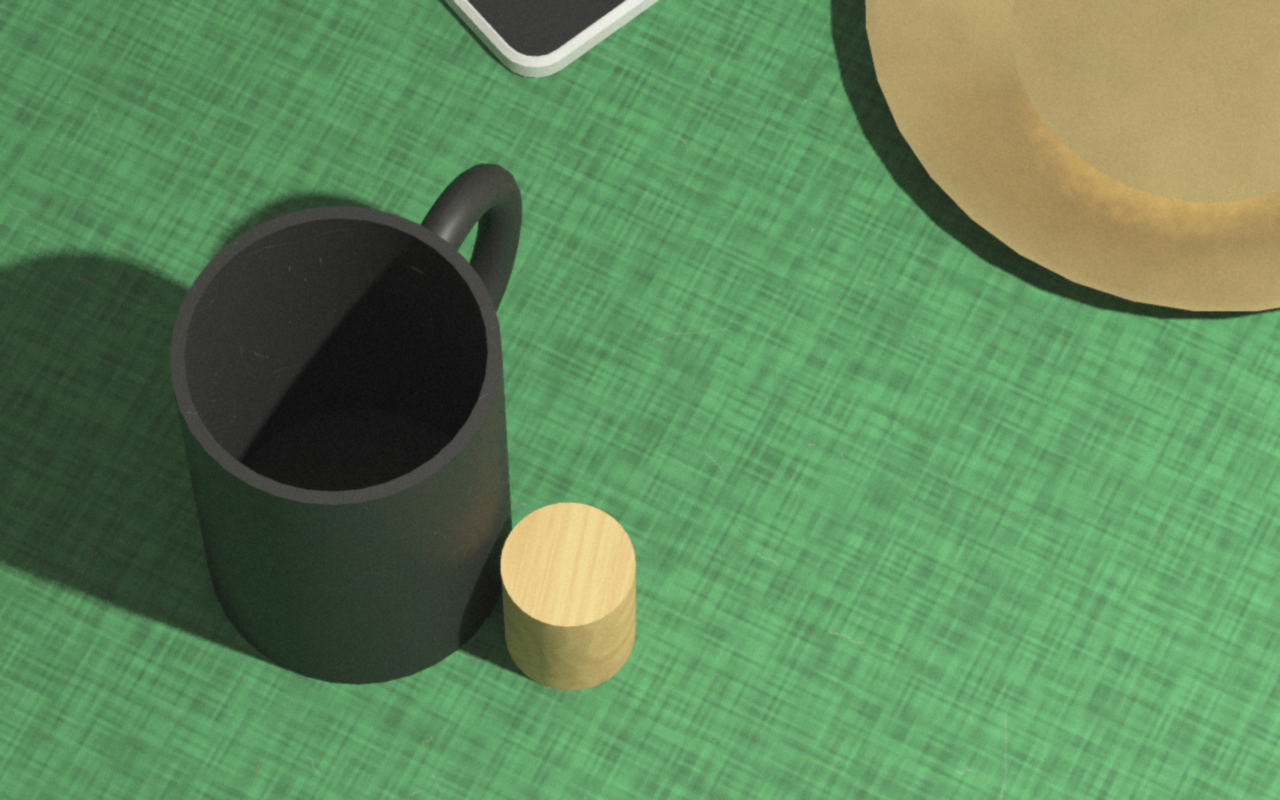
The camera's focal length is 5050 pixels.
What is the Euclidean distance between the mug at (354, 403) and the cylinder at (569, 596)?
(a) 633 mm
(b) 166 mm
(c) 324 mm
(d) 85 mm
Answer:
(d)
How far into the scene is the surface at (72, 87), counting from the camera?
(a) 2043 mm
(b) 1206 mm
Answer:
(b)
Along the viewing direction, how far away is the mug at (354, 403)?
(a) 2167 mm
(b) 1163 mm
Answer:
(b)
Give me the depth of the surface at (989, 97).
(a) 1195 mm
(b) 718 mm
Answer:
(a)
At what distance from the camera does the cylinder at (569, 596) appear?
(a) 527 mm
(b) 1109 mm
(c) 2335 mm
Answer:
(b)
What is the Euclidean distance between the surface at (1177, 147) and the surface at (72, 87)?
(a) 129 mm
(b) 63 mm
(c) 263 mm
Answer:
(c)
